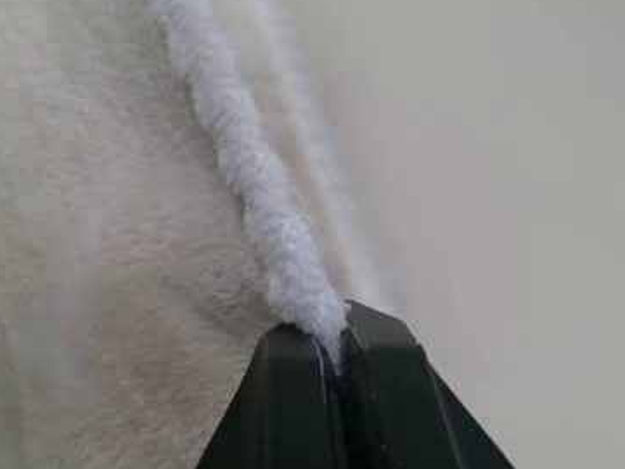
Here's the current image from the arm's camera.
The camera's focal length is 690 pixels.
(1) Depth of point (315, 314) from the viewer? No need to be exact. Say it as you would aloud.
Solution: eighty-four millimetres
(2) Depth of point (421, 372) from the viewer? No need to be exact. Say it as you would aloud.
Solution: seventy-three millimetres
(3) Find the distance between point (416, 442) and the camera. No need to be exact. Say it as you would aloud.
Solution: sixty-four millimetres
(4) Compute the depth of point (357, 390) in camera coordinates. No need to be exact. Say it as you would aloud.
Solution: seventy-two millimetres
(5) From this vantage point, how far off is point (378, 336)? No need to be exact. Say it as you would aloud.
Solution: seventy-nine millimetres
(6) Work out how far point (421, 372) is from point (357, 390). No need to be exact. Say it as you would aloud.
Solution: seven millimetres
